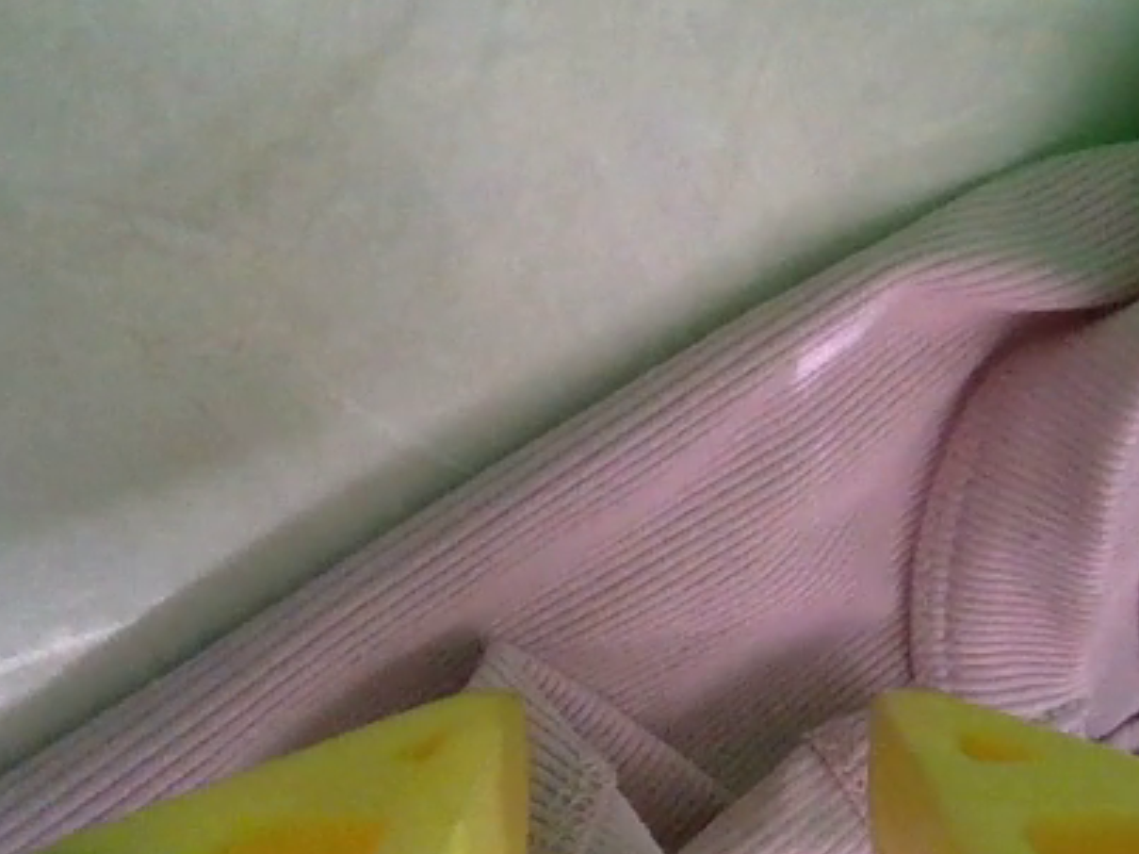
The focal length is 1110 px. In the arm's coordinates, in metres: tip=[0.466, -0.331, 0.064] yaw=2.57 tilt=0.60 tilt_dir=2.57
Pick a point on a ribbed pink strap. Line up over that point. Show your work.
Ribbed pink strap: at (609, 835)
Spot straight below the gripper: (502, 530)
Error right in the picture ~ -0.005 m (as if seen from straight overhead; perspective puts the point's pixel right of the landing spot)
Error up in the picture ~ -0.014 m
Picture right, in the arm's axes = (cos(yaw), sin(yaw)) = (cos(2.57), sin(2.57)) = (-0.841, 0.541)
Picture up, in the arm's axes = (-sin(yaw), cos(yaw)) = (-0.541, -0.841)
Move = error right * picture right + error up * picture up = -0.005 * (-0.841, 0.541) + (-0.014) * (-0.541, -0.841) = (0.012, 0.009) m
New position = tip + move = (0.466, -0.331) + (0.012, 0.009) = (0.478, -0.322) m
Length of the move = sqrt(0.012**2 + 0.009**2) = 0.015 m
Lined up already (within 0.02 m)? 0.015 < 0.02, so yes
